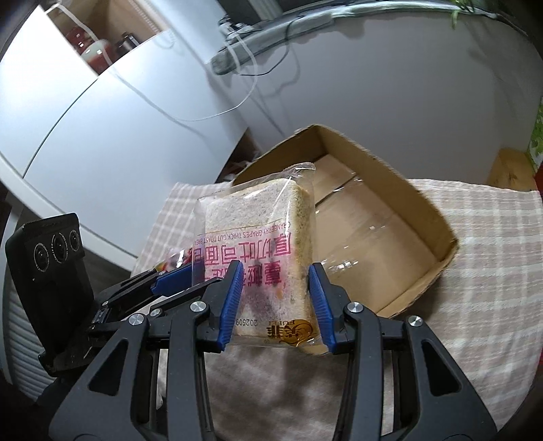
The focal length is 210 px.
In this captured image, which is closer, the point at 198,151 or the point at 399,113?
the point at 399,113

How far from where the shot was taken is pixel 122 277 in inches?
17.78

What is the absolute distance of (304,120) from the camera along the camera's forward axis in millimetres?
670

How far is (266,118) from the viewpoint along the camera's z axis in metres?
0.727

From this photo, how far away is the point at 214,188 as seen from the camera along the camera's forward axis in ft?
1.414

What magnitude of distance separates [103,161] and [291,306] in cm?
53.2

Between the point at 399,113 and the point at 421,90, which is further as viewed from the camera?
the point at 399,113

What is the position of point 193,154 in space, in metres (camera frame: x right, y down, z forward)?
(-0.249, -0.188, 0.608)

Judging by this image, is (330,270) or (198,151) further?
(198,151)

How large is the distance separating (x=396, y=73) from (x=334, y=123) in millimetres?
284

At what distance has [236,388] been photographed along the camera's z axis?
0.196 m

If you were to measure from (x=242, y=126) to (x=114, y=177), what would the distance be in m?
0.525

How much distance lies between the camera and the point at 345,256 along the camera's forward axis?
0.761 ft

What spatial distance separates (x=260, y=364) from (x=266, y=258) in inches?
7.05

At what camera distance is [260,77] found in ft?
1.861

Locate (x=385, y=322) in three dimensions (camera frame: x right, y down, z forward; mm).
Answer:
(46, 44, 68)

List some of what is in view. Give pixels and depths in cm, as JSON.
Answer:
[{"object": "open cardboard box", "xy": [424, 204], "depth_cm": 16.1}]

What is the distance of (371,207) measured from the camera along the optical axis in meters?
0.245
